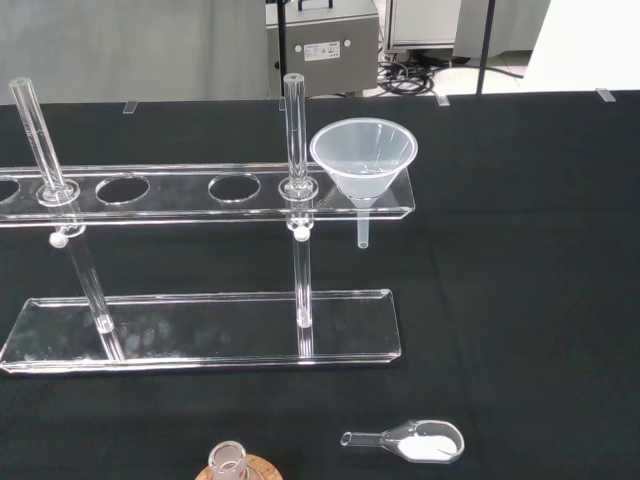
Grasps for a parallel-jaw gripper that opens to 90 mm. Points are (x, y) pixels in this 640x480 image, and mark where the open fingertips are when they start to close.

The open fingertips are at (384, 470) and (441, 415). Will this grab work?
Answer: Yes

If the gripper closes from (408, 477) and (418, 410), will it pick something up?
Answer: Yes

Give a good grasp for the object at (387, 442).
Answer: [[418, 415], [421, 474]]

